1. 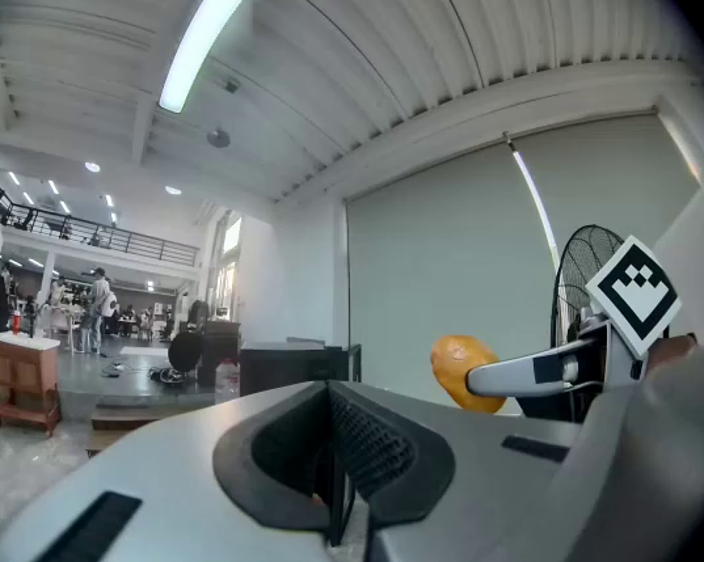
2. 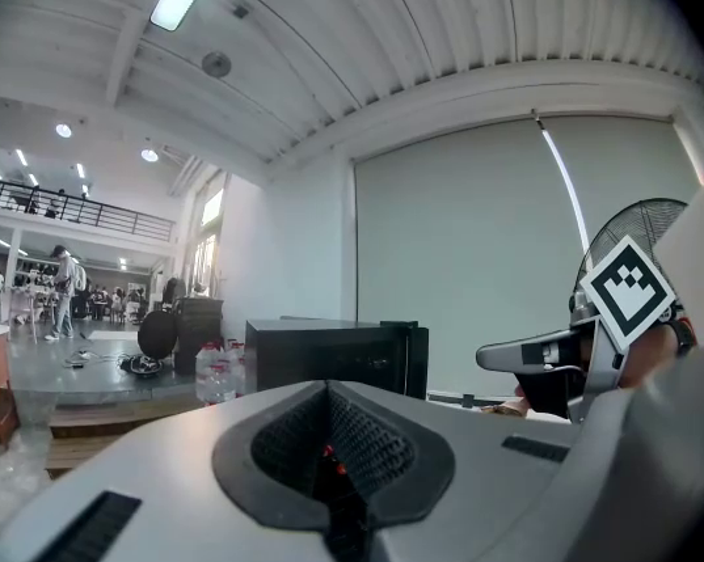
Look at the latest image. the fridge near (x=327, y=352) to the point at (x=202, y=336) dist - 2.34 meters
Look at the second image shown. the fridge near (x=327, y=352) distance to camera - 0.42 meters
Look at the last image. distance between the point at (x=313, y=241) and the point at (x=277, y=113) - 1.48 meters
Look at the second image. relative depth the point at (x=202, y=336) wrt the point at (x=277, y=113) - 0.27 meters
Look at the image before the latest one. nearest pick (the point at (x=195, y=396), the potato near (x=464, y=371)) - the potato near (x=464, y=371)
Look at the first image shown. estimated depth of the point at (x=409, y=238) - 1.91 meters
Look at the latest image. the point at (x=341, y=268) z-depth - 1.70 meters
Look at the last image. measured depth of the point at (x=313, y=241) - 1.89 meters
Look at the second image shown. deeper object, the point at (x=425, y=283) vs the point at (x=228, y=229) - the point at (x=228, y=229)
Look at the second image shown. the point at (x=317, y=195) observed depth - 1.96 meters
